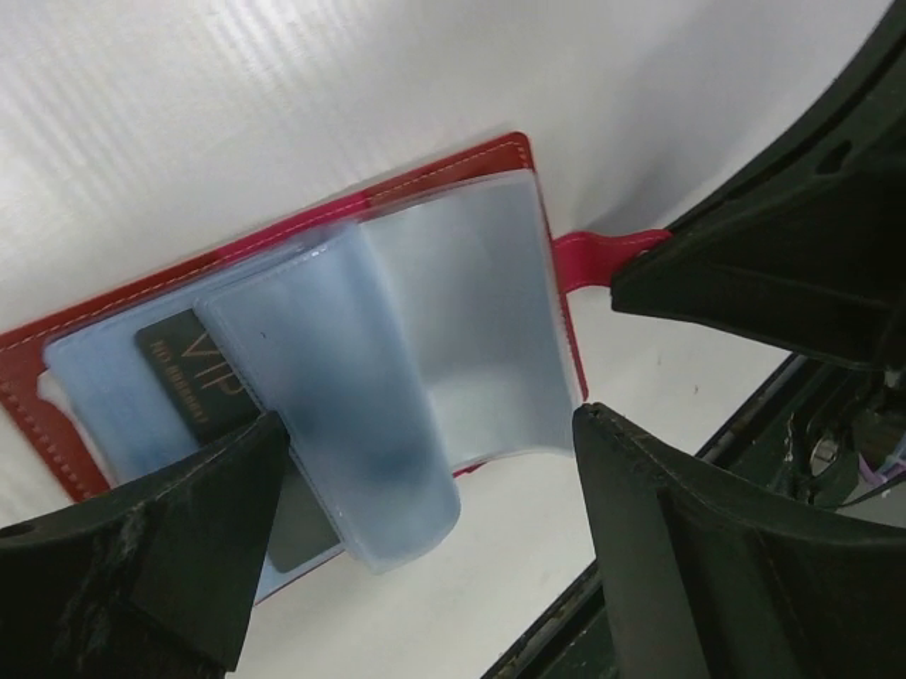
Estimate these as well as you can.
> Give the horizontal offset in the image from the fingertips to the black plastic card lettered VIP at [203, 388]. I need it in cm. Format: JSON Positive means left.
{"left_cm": 5.8}
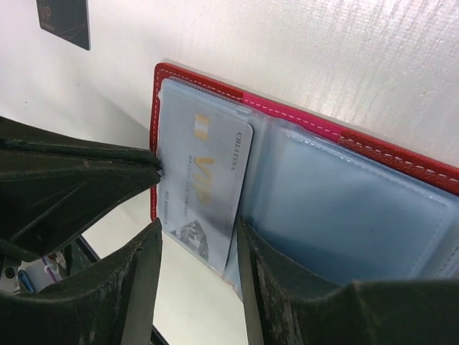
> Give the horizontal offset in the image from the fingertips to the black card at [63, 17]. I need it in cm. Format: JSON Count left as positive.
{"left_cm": 10.1}
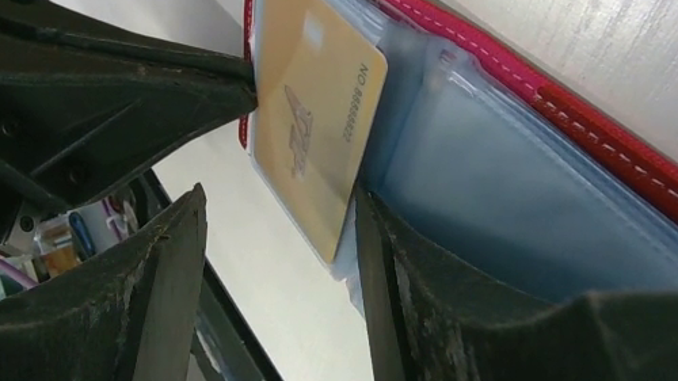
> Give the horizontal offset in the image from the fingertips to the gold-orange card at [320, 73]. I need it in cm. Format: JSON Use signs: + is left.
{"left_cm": -1.1}
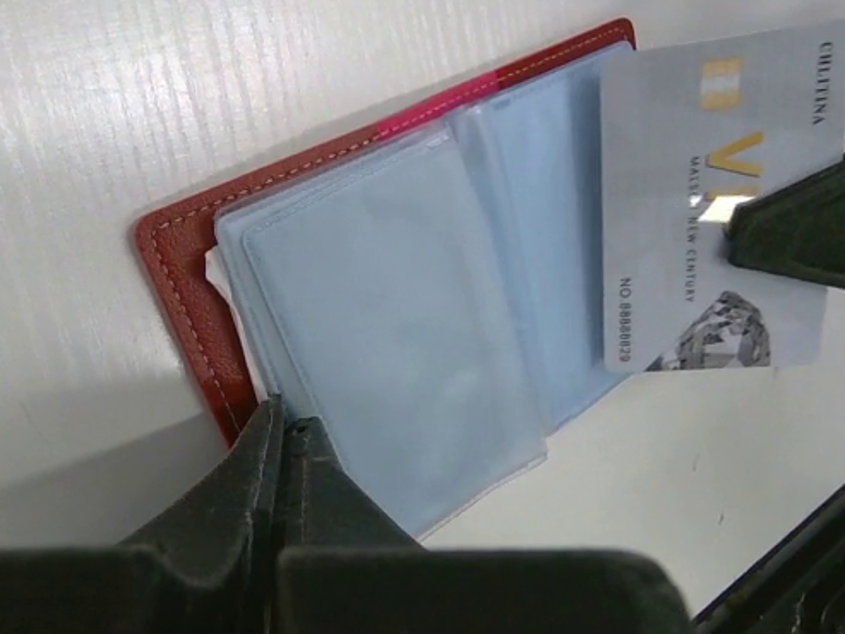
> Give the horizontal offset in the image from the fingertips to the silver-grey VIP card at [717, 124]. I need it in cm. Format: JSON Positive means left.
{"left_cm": -10.2}
